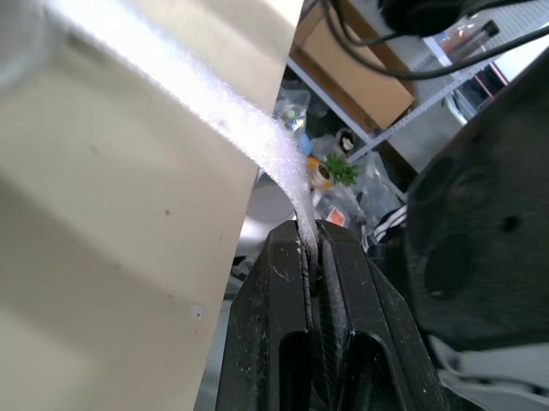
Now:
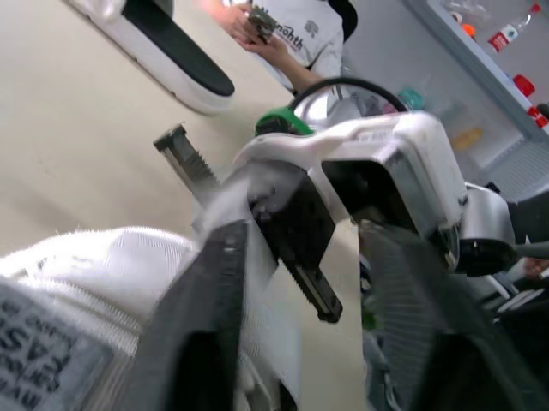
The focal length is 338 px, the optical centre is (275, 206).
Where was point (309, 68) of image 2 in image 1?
out of view
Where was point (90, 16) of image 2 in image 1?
out of view
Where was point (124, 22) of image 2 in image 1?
out of view
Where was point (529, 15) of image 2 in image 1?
out of view
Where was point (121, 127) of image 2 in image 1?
out of view
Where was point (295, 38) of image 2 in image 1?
out of view
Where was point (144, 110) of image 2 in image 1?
out of view
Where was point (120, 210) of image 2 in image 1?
out of view
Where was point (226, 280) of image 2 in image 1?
on the gripper
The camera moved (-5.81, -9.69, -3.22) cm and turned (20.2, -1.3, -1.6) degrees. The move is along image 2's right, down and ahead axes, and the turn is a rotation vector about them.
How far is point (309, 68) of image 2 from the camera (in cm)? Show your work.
Same point in image 1: out of view, so can't triangulate
Depth: about 107.1 cm
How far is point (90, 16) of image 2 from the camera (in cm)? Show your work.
Same point in image 1: out of view, so can't triangulate
Depth: about 29.0 cm
